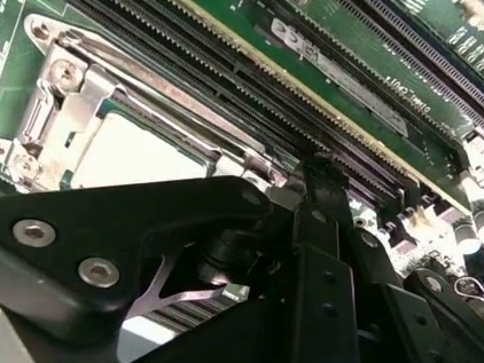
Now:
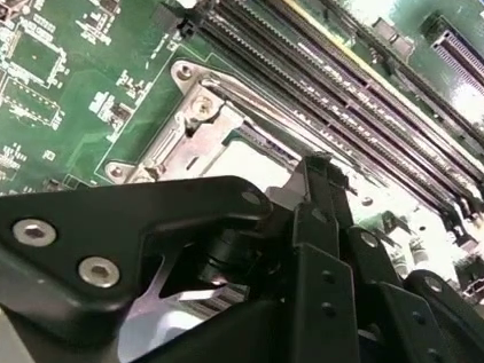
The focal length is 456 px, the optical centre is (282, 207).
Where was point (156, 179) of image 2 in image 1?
[36, 157]
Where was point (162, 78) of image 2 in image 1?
[18, 37]
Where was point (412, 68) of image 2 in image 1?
[315, 20]
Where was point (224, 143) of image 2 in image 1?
[99, 116]
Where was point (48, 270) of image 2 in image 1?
on the gripper
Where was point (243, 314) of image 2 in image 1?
on the gripper
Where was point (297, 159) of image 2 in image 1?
[190, 137]
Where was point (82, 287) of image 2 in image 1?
on the gripper
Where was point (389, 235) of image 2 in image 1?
hidden
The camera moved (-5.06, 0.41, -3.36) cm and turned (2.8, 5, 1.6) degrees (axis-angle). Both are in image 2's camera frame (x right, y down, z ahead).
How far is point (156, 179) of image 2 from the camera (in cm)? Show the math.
Match in image 1: (36, 157)
Lens distortion: small
Without the rotation = (36, 157) rotated by (-2.8, -5, -1.6) degrees = (-18, 185)
Disparity in x = -18 - 156 = -174 px
Pixels from centre = -18 - 282 = -300 px
Depth = (focal length * move right - pixels from centre * move ahead) / disparity = (456 * (-5.06) - (-300) * (-3.36)) / (-174) = (-2307.36 - 1008) / (-174) = -3315.36 / (-174) = 19.1 cm
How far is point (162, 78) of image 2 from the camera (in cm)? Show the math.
Match in image 1: (18, 37)
Lens distortion: small
Without the rotation = (18, 37) rotated by (-2.8, -5, -1.6) degrees = (-38, 61)
Disparity in x = -38 - 162 = -200 px
Pixels from centre = -38 - 282 = -320 px
Depth = (focal length * move right - pixels from centre * move ahead) / disparity = (456 * (-5.06) - (-320) * (-3.36)) / (-200) = (-2307.36 - 1075.2) / (-200) = -3382.56 / (-200) = 16.9 cm
